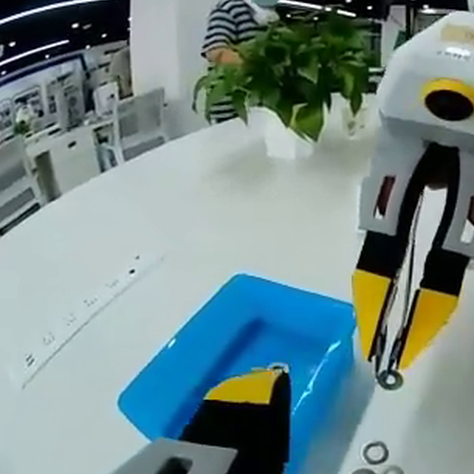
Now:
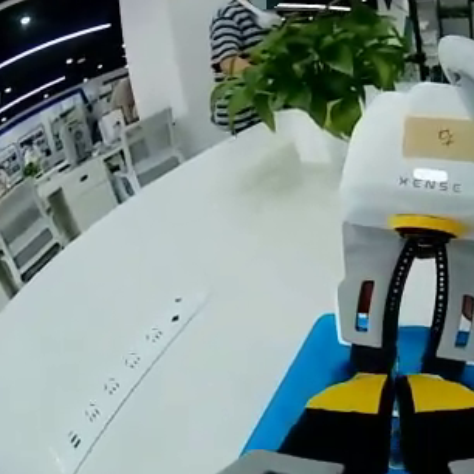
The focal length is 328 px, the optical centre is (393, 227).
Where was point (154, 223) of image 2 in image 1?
[129, 193]
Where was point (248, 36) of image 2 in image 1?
[242, 30]
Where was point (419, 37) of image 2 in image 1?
hidden
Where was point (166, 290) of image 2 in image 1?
[127, 249]
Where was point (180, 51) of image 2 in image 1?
[182, 34]
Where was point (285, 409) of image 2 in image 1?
[194, 339]
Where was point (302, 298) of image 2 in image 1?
[236, 267]
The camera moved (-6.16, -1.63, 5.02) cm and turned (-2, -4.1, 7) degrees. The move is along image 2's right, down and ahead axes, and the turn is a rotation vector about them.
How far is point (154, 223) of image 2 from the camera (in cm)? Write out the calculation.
In image 1: (129, 193)
Lens distortion: too large to triangulate
Depth ≈ 52.1 cm
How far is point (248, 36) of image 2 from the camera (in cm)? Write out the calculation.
In image 1: (242, 30)
Lens distortion: too large to triangulate
Depth ≈ 104.6 cm
